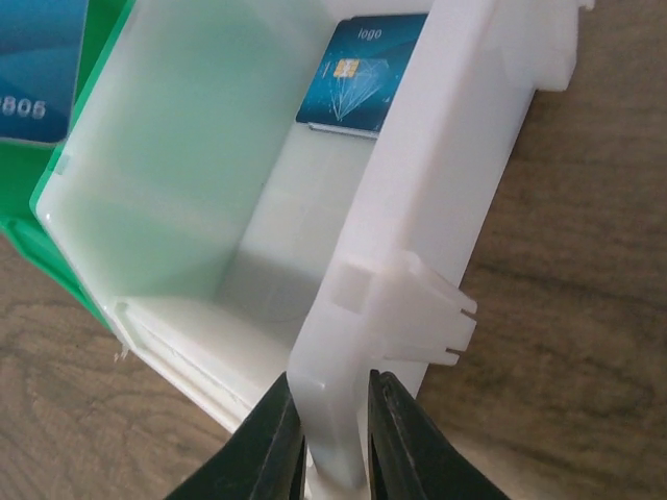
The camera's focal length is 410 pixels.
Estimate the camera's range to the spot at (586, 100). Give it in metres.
0.13 m or so.
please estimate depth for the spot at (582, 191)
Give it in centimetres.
It's 12 cm away.
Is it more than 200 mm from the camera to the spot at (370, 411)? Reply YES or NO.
NO
